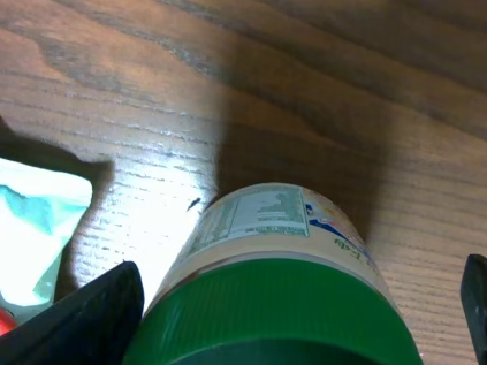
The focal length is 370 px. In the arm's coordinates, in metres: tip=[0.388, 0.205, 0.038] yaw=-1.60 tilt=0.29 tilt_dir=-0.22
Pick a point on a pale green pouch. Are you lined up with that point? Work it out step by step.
Pale green pouch: at (4, 225)
Where the gripper would land: (289, 229)
Error right in the picture: about -0.091 m
Error up in the picture: about 0.009 m
Picture right, in the arm's axes = (cos(yaw), sin(yaw)) = (cos(-1.60), sin(-1.60)) = (-0.029, -1.000)
Picture up, in the arm's axes = (-sin(yaw), cos(yaw)) = (1.000, -0.029)
Move = error right * picture right + error up * picture up = -0.091 * (-0.029, -1.000) + 0.009 * (1.000, -0.029) = (0.012, 0.091) m
Goal = tip + move = (0.388, 0.205) + (0.012, 0.091) = (0.400, 0.296) m
Distance to move = sqrt(0.012^2 + 0.091^2) = 0.092 m
Lined up (within 0.02 m)? 0.092 >= 0.02, so no
